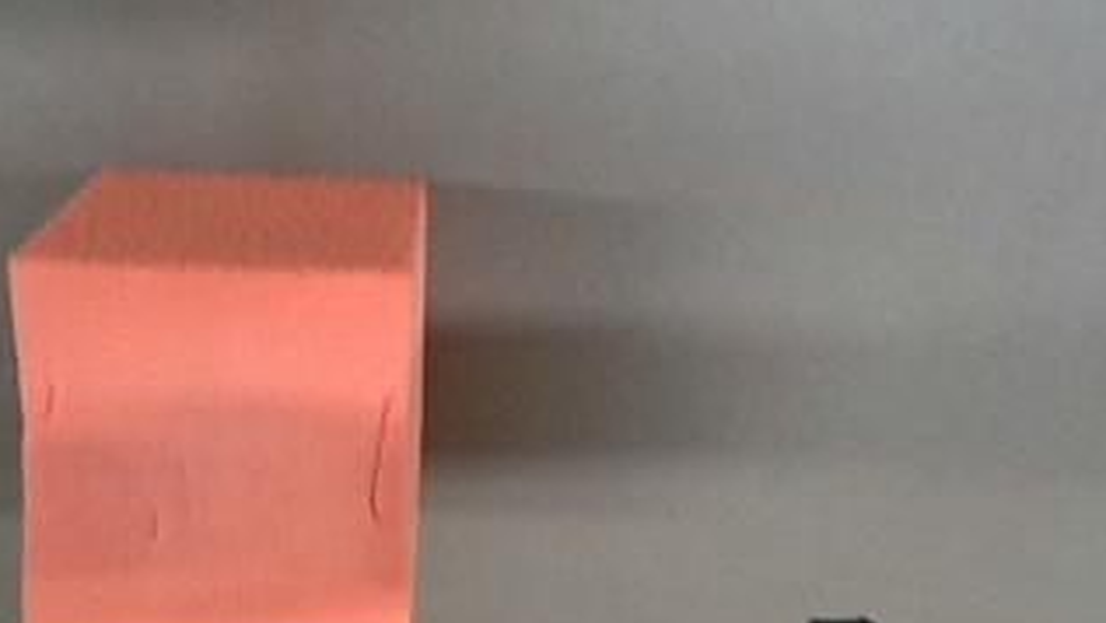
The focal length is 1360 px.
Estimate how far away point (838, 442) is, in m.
0.263
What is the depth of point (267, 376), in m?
0.197
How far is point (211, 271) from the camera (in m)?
0.195
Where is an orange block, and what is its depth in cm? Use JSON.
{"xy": [222, 418], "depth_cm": 19.8}
